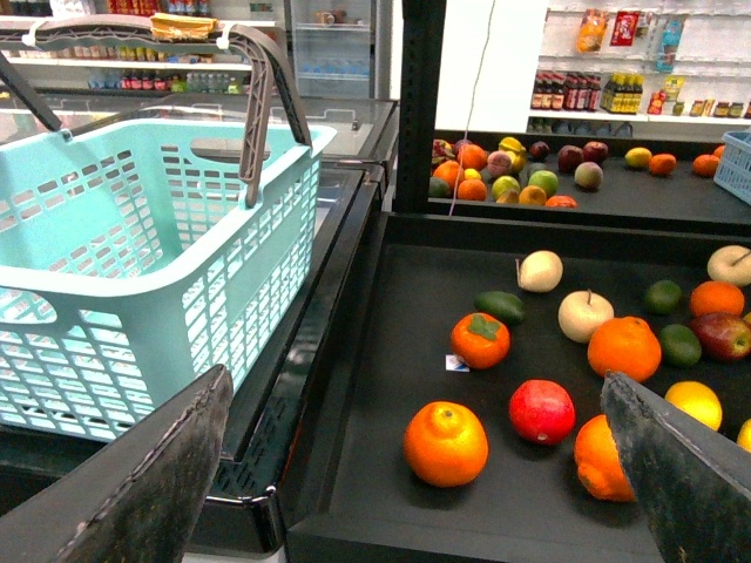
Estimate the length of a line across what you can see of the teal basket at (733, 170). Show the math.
Actual size: about 18.9 cm
Opposite edges: (732, 131), (732, 192)
Size in the image = 192 - 131 = 61 px
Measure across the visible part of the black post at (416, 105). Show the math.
Actual size: about 7.3 cm
Opposite edges: (400, 105), (435, 106)
Size in the image = sqrt((435 - 400)^2 + (106 - 105)^2) = 35 px
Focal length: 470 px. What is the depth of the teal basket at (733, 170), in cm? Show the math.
Depth = focal length * actual size / size in the image = 470 * 18.9 / 61 = 145.6 cm
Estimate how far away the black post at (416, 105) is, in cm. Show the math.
Depth = focal length * actual size / size in the image = 470 * 7.3 / 35 = 98.0 cm
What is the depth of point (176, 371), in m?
0.307
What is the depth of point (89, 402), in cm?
35.3
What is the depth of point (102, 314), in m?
0.280
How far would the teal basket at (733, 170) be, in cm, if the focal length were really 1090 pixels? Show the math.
Depth = focal length * actual size / size in the image = 1090 * 18.9 / 61 = 337.7 cm
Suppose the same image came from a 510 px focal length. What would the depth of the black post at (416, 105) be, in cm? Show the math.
Depth = focal length * actual size / size in the image = 510 * 7.3 / 35 = 106.4 cm
